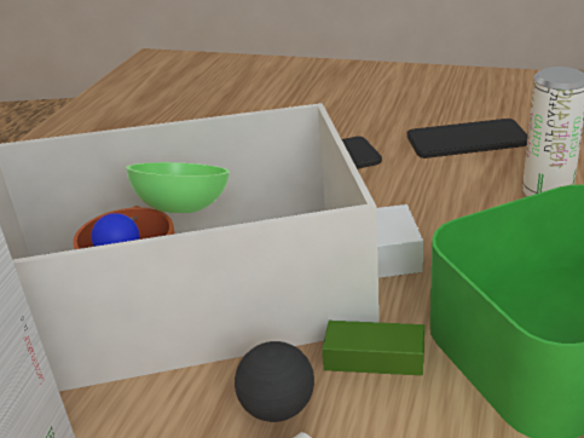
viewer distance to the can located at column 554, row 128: 70.6 centimetres
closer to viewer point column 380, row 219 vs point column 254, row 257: point column 254, row 257
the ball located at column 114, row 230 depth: 57.8 centimetres
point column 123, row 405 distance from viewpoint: 56.7 centimetres
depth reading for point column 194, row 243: 54.0 centimetres
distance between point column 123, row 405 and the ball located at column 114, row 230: 13.1 centimetres
